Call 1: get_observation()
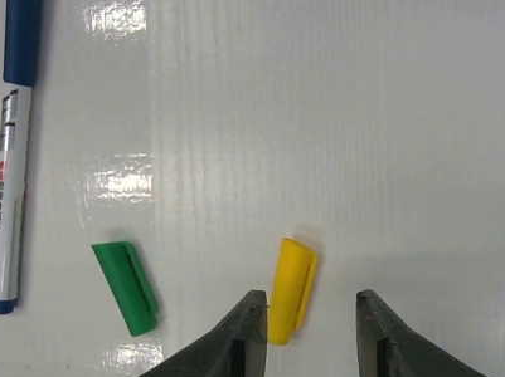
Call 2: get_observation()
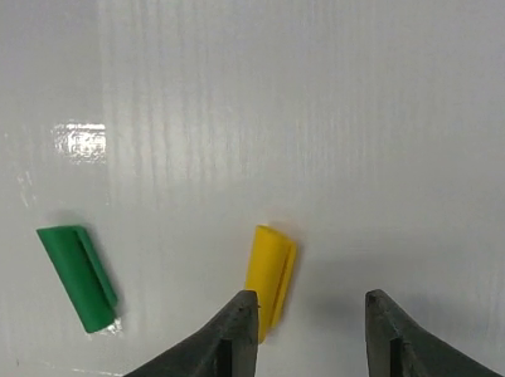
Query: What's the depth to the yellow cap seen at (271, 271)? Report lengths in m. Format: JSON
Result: {"answer_m": 0.164}
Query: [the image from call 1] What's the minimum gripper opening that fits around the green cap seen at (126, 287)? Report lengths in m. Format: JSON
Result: {"answer_m": 0.014}
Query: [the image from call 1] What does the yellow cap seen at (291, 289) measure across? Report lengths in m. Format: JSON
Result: {"answer_m": 0.015}
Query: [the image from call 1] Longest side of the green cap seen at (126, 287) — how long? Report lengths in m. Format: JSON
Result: {"answer_m": 0.039}
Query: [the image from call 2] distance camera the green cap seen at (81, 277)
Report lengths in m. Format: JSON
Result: {"answer_m": 0.175}
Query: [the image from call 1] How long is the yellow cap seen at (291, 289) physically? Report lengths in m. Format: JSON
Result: {"answer_m": 0.041}
